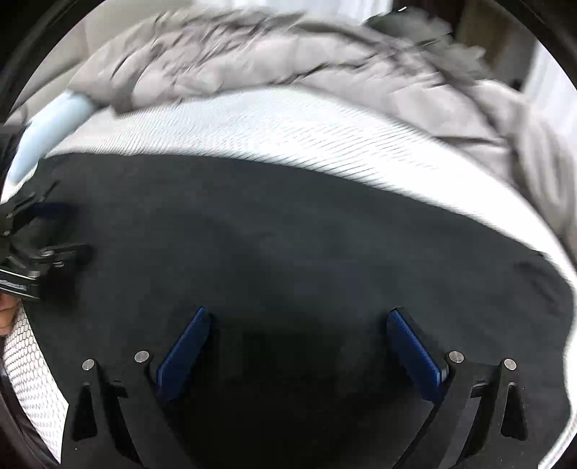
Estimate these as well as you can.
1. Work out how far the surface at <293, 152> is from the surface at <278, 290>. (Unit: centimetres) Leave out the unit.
18.5
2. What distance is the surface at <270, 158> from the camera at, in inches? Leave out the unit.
9.8
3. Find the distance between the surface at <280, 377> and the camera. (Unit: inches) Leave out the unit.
4.6
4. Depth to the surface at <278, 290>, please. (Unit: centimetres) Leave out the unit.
15.0
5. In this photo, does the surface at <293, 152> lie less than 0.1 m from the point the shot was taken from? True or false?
false
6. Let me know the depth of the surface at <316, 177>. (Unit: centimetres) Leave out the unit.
22.3
